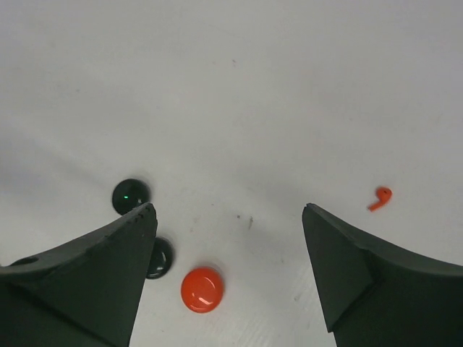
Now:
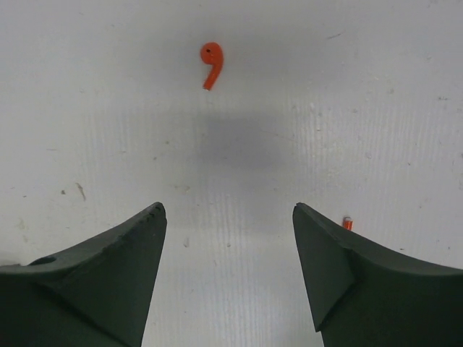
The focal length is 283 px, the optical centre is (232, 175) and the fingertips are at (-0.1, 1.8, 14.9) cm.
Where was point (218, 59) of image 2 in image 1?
[385, 198]
